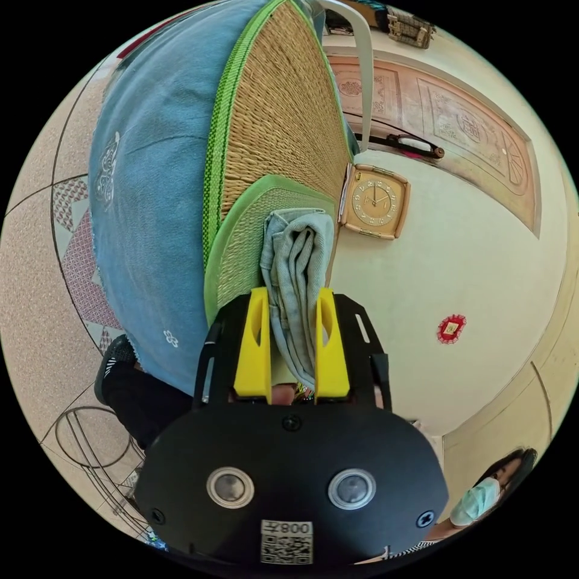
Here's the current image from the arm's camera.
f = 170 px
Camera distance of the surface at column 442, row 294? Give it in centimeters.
99.1
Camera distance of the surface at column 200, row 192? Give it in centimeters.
9.9
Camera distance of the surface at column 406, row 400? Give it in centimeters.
143.7
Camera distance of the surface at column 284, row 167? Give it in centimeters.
19.5
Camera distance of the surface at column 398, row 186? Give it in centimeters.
81.6
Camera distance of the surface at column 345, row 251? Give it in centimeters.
116.6
